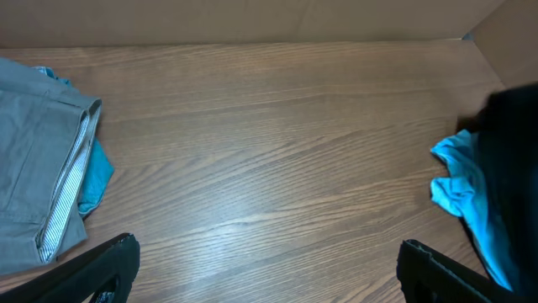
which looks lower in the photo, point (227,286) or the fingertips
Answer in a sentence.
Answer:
Point (227,286) is lower in the photo.
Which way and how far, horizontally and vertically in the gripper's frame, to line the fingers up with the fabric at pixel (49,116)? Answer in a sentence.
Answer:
It's 26.9 centimetres left and 3.4 centimetres down in the gripper's frame.
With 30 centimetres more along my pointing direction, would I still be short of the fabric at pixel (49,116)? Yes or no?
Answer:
no
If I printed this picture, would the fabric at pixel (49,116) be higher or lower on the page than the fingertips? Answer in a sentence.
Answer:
The fabric at pixel (49,116) is higher in the picture.
